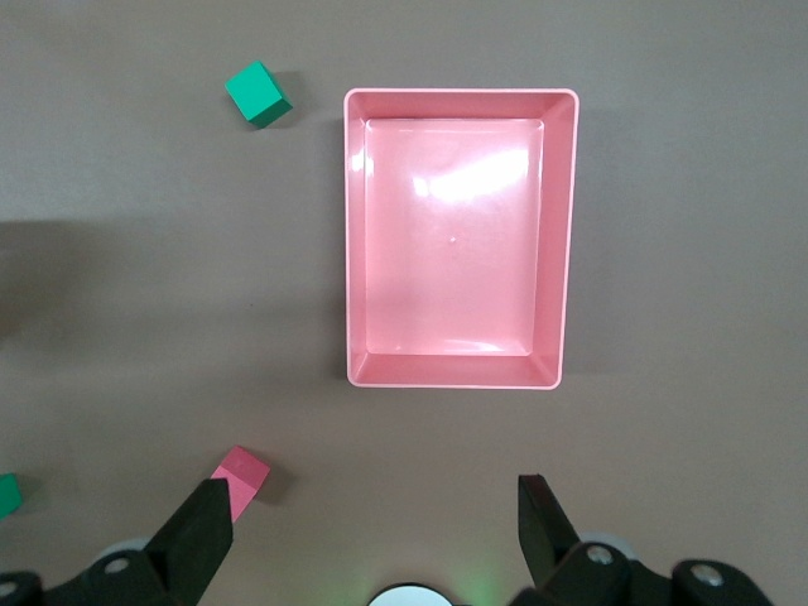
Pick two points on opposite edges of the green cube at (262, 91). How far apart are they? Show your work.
Actual span ~ 5.3 cm
Edges: (238, 108), (277, 82)
Span in pixels = sqrt((277 - 238)**2 + (108 - 82)**2) = 47 px
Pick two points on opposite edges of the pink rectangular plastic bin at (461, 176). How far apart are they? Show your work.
Actual span ~ 32.3 cm
Edges: (461, 90), (461, 386)
Span in pixels = 386 - 90 = 296 px
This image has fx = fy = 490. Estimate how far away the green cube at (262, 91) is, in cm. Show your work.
Distance = focal length * actual span / span in pixels = 490 * 5.3 / 47 = 55.3 cm
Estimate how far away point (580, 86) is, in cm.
58.0
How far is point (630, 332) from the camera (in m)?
0.635
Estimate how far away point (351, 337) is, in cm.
56.1
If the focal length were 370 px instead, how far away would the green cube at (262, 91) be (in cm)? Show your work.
Distance = focal length * actual span / span in pixels = 370 * 5.3 / 47 = 41.7 cm
